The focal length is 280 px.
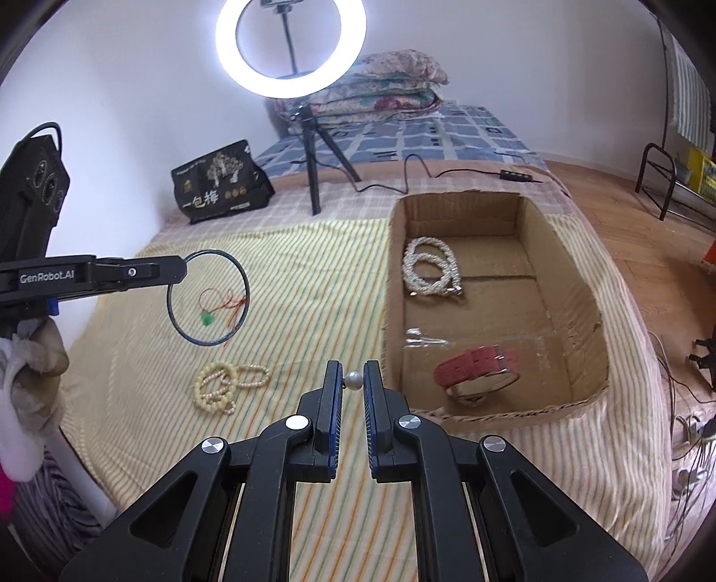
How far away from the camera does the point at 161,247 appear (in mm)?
515

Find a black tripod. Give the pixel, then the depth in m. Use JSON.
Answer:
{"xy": [308, 142], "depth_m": 0.424}

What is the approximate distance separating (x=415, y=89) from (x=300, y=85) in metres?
0.778

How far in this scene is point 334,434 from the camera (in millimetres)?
75

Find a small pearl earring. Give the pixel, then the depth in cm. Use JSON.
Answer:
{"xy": [354, 381], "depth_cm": 13.2}

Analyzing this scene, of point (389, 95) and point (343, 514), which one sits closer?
point (343, 514)

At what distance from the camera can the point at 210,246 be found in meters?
0.466

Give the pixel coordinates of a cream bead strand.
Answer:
[224, 387]

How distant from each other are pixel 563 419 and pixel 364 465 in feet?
0.551

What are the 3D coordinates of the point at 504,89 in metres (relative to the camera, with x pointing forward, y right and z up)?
(1.026, 0.848, 1.161)

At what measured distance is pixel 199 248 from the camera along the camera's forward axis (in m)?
0.466

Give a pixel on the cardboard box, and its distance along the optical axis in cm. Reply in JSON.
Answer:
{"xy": [564, 251], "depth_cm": 20.4}

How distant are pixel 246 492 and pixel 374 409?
4.9cm

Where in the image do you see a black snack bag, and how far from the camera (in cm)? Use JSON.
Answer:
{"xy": [222, 184], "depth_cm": 50.9}

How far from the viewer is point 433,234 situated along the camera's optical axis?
34.0cm

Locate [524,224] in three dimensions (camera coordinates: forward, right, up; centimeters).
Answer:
(28.2, 21.1, 9.0)

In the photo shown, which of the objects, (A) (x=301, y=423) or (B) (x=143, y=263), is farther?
(B) (x=143, y=263)

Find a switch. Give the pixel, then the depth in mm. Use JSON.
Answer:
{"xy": [519, 176], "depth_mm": 427}

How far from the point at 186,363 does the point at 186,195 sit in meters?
0.441

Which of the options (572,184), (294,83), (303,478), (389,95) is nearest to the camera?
(303,478)

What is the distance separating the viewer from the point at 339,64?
0.305 m

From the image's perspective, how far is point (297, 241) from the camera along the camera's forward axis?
402mm

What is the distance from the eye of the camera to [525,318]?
0.233 m
